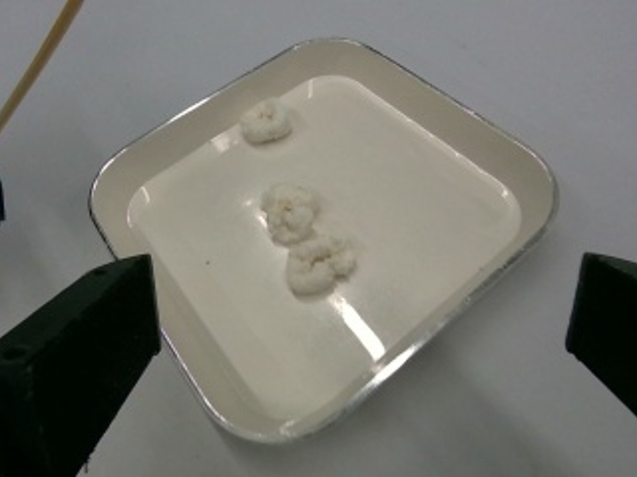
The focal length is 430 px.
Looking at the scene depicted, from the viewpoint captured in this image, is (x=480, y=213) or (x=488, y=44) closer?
(x=480, y=213)

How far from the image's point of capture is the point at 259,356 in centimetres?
15.5

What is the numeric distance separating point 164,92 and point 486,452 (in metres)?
0.232

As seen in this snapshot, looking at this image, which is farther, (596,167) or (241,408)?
(596,167)

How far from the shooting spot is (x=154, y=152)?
20.3cm

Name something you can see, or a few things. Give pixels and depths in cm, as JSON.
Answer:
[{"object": "tray", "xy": [538, 179], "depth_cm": 16.3}]

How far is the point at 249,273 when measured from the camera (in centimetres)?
17.3

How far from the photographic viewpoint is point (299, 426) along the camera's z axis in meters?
0.133

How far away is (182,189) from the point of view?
20.1cm

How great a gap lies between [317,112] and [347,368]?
0.420 feet

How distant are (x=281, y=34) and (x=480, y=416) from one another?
22.8cm

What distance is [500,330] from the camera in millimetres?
151

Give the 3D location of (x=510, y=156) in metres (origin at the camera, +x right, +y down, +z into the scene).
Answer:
(0.077, -0.033, 0.172)

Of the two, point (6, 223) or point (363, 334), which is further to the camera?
point (6, 223)

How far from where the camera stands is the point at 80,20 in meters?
0.294

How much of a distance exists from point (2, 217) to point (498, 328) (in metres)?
0.181

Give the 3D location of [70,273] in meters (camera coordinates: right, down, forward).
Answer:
(-0.107, 0.015, 0.187)

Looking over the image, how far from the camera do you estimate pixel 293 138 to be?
0.686 feet
